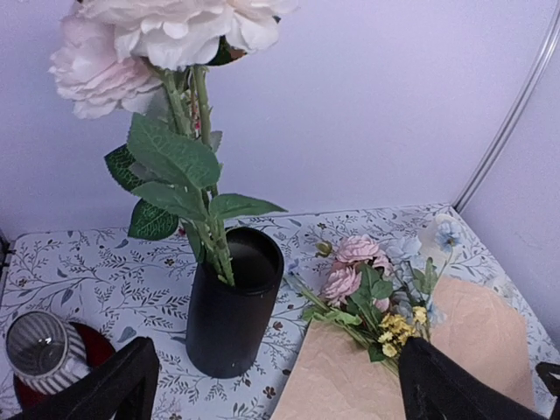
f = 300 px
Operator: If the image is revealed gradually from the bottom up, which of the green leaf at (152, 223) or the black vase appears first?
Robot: the black vase
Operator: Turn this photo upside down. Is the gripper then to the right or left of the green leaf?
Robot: left
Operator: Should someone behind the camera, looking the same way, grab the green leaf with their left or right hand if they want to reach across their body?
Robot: right
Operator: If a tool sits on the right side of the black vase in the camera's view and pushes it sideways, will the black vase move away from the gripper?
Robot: yes
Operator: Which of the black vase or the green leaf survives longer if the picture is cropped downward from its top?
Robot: the black vase
